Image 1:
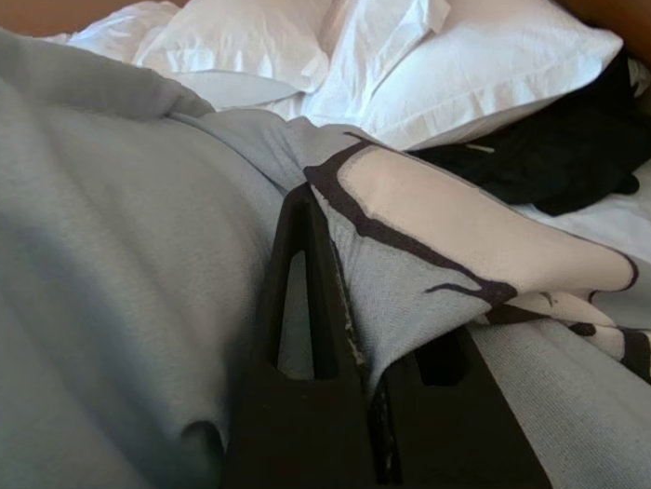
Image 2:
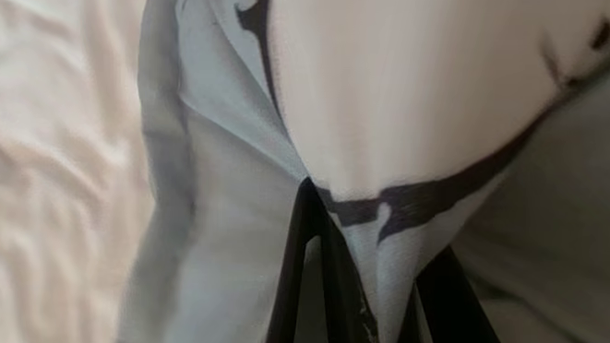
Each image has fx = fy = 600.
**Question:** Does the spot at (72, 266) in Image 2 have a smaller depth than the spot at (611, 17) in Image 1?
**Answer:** Yep

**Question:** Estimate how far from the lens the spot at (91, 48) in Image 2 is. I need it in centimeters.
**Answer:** 47.3 cm

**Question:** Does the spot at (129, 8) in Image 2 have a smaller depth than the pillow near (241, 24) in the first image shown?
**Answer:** Yep

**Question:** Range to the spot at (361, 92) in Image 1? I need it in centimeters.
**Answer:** 111.3 cm

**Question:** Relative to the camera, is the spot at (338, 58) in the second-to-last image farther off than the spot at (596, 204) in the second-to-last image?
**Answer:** Yep

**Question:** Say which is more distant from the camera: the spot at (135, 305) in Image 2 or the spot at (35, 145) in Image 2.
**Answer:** The spot at (35, 145) in Image 2

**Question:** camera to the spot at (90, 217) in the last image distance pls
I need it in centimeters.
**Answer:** 42.7 cm

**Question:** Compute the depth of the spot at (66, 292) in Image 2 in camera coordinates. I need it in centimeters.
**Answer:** 42.3 cm

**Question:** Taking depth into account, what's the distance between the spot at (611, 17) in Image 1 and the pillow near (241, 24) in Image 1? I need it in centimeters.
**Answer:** 74.6 cm

